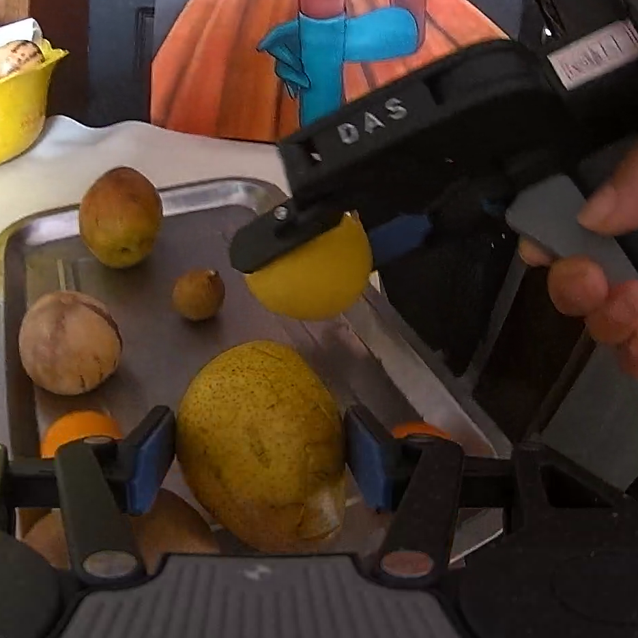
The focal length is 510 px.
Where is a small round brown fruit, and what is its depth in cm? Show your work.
Position in the image: (198, 291)
Edges: (172, 295), (224, 295)
Apparent size = 224 − 172 = 52 px
Physical size ≈ 2.7 cm
Depth = focal length × physical size ÷ apparent size = 510 × 2.7 ÷ 52 = 26.5 cm
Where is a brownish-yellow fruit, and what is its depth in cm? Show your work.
Position in the image: (123, 207)
Edges: (90, 250), (153, 186)
Apparent size = √((153 − 90)² + (250 − 186)²) = 90 px
Physical size ≈ 5.2 cm
Depth = focal length × physical size ÷ apparent size = 510 × 5.2 ÷ 90 = 29.5 cm
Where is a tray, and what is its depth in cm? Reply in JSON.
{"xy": [361, 355], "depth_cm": 25.0}
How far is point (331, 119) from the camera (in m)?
0.14
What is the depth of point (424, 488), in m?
0.08
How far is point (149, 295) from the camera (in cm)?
28.2
